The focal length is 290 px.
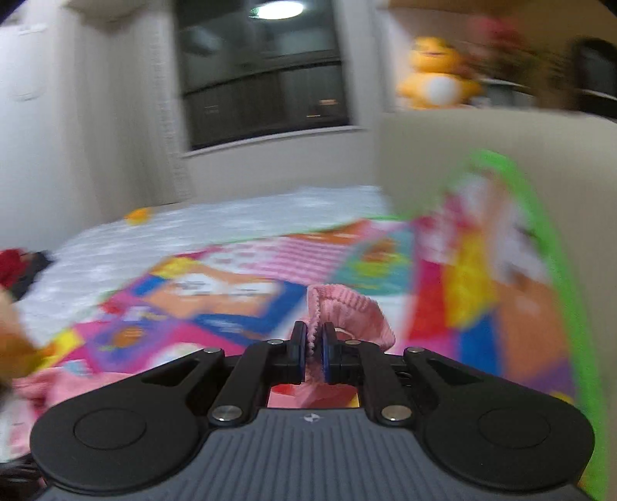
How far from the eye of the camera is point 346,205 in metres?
0.969

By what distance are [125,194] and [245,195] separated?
1.055m

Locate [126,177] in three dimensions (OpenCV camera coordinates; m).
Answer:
(-1.575, -0.709, 2.009)

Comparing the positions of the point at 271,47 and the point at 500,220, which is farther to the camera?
the point at 271,47

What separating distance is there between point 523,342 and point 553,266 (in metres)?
0.072

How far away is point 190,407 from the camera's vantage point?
5.8 cm

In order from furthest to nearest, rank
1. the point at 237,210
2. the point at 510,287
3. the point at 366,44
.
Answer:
the point at 366,44 → the point at 237,210 → the point at 510,287

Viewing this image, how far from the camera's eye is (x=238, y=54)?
5.800 ft

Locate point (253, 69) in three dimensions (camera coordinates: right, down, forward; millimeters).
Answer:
(-450, -1471, 1818)

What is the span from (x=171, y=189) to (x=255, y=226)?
5.306ft

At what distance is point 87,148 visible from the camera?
1540mm

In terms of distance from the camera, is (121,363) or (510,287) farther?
(121,363)

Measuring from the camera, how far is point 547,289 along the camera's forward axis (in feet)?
0.514

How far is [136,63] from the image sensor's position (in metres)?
1.632

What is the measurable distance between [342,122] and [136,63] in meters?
1.825

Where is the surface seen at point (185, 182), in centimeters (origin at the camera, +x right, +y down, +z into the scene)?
(-104.8, -65.1, 217.1)

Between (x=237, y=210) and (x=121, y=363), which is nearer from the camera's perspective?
(x=121, y=363)

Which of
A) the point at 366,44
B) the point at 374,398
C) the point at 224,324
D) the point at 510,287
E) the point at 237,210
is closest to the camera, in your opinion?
the point at 374,398

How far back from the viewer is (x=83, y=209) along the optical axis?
1.565 metres

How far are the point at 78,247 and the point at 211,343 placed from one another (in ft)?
4.196

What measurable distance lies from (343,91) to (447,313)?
2031 millimetres

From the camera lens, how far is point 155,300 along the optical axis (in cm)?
58.8

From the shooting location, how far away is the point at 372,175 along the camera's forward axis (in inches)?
79.45
